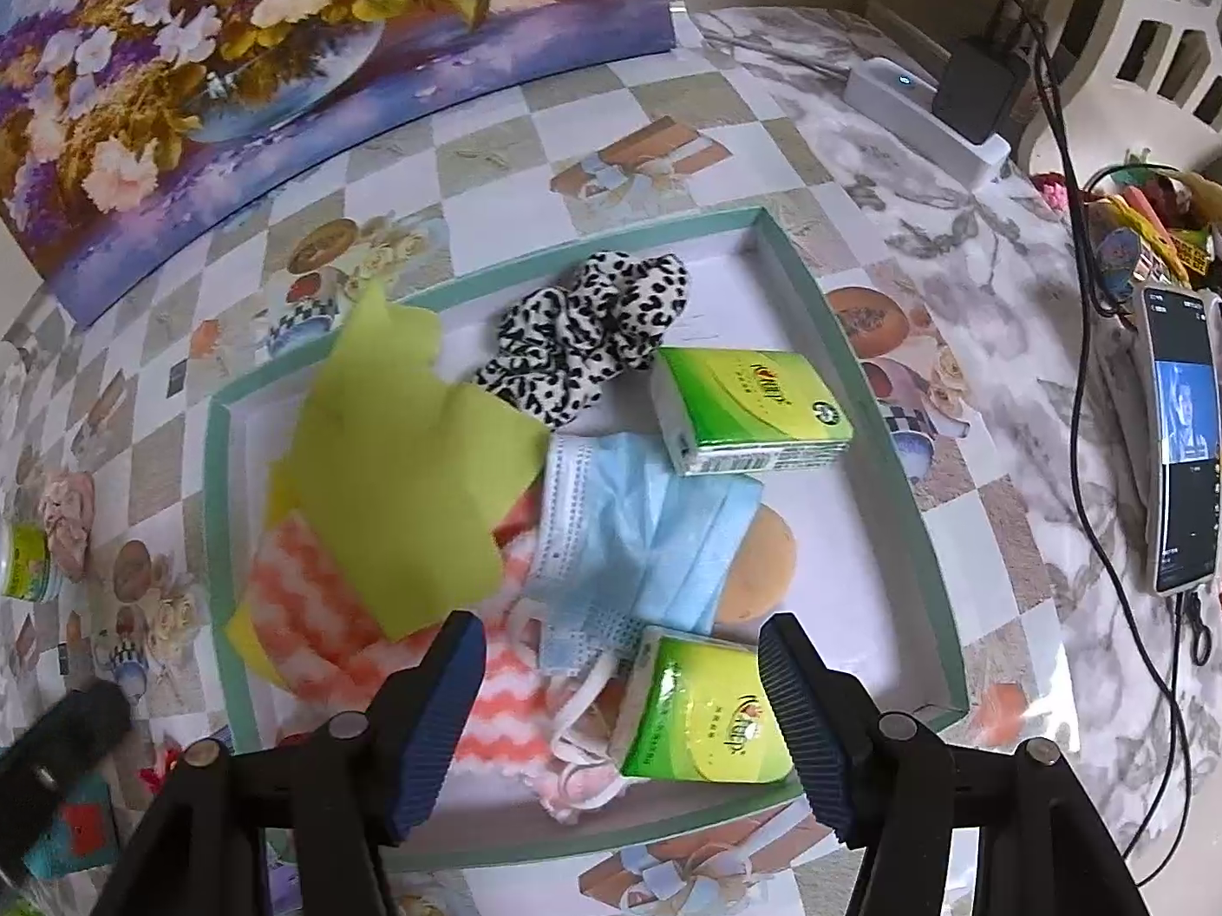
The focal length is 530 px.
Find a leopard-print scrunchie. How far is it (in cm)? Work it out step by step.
Location: (591, 329)
Opposite edges: (497, 396), (681, 261)
Apparent size = √((681 - 497)² + (396 - 261)²) = 228 px
Actual size ≈ 8.6 cm
Distance from the camera = focal length × actual size / apparent size = 530 × 8.6 / 228 = 20.0 cm
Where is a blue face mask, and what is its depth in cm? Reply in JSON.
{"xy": [643, 537], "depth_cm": 17.2}
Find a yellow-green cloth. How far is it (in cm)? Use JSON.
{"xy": [408, 467], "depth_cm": 18.0}
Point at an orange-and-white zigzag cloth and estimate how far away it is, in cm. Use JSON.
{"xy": [304, 606], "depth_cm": 14.8}
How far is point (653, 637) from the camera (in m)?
0.156
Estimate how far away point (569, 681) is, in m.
0.168
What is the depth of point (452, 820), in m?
0.177
